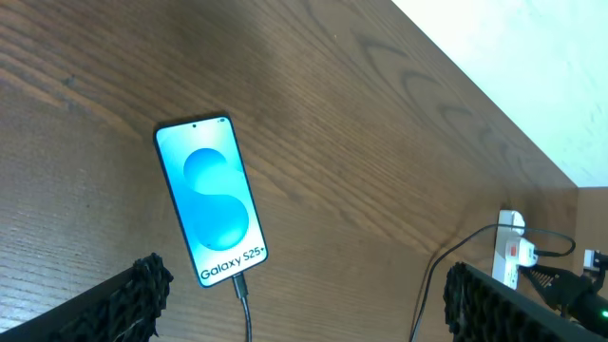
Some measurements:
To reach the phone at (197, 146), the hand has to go left.
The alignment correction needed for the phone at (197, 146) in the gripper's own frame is 104 millimeters to the left and 36 millimeters down.
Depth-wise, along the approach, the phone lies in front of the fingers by 204 millimeters.
